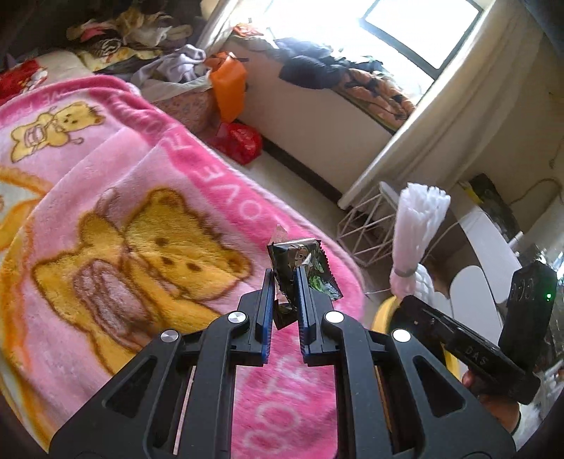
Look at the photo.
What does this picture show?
A black gripper is held over a pink blanket with yellow bears on it, in a cluttered room with piles of clothes and a bright window.
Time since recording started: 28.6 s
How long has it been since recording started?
It has been 28.6 seconds since recording started.
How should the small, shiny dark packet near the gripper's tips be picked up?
Gently, with a light pinch.
Is the point at <166, 194> or is the point at <159, 99> the farther one from the camera?
The point at <159, 99>.
Depth of the pink blanket at <212, 177> from the viewer?
28.7cm.
How far off is the point at <123, 213> from whoever took this picture?
18.8cm.
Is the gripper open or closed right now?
The gripper's jaws are slightly open, with a narrow gap between them.
